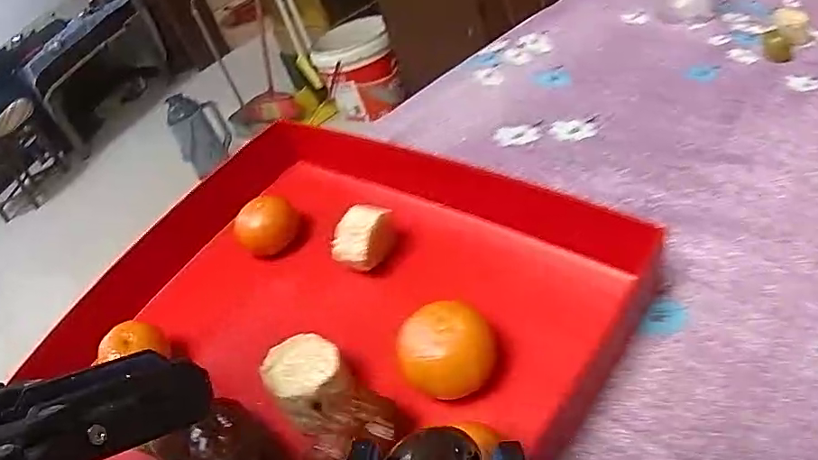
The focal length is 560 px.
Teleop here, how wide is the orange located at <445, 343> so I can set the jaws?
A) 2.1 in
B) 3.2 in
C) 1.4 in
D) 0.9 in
C) 1.4 in
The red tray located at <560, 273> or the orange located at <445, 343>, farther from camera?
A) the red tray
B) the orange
A) the red tray
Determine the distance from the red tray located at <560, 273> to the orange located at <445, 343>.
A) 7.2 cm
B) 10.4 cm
A) 7.2 cm
